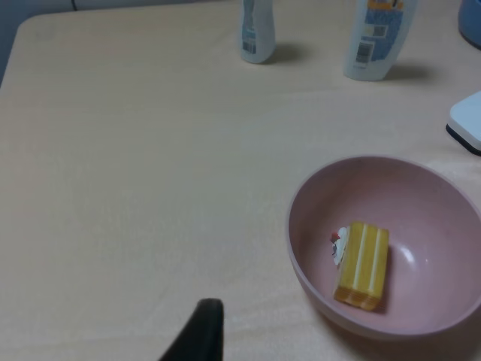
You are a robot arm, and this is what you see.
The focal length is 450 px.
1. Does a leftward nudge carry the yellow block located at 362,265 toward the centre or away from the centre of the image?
Toward the centre
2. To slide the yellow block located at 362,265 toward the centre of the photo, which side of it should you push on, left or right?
Right
